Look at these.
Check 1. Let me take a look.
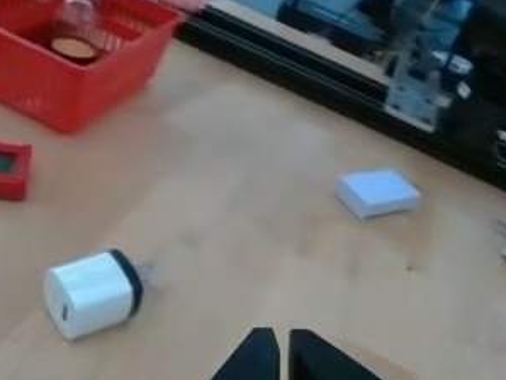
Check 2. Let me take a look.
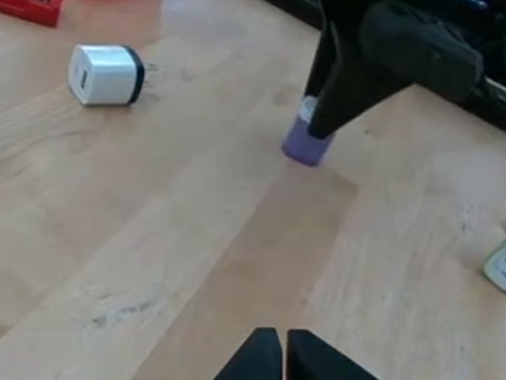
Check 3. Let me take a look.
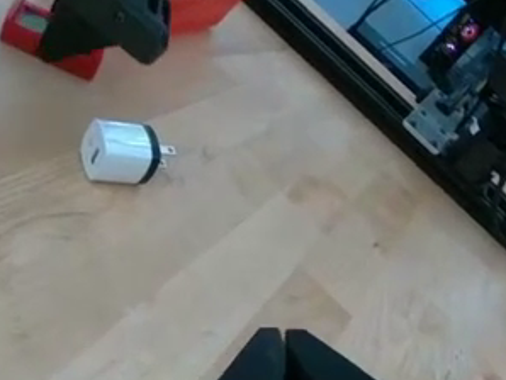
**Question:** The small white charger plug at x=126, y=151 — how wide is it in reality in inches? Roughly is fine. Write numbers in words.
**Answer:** two inches

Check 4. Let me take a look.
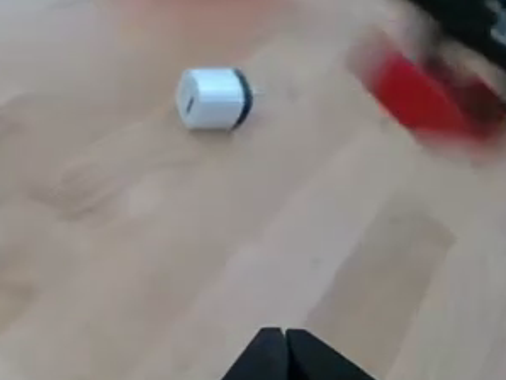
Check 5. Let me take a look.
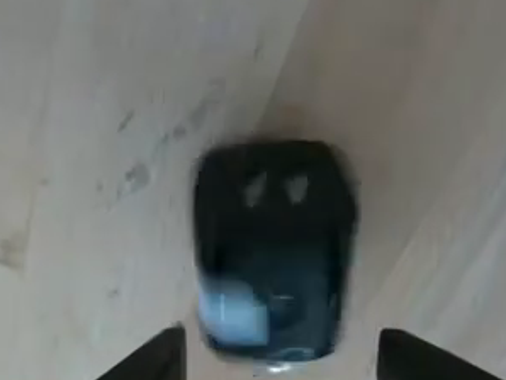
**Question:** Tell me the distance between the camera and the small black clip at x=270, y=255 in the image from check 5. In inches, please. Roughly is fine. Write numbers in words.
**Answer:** four inches

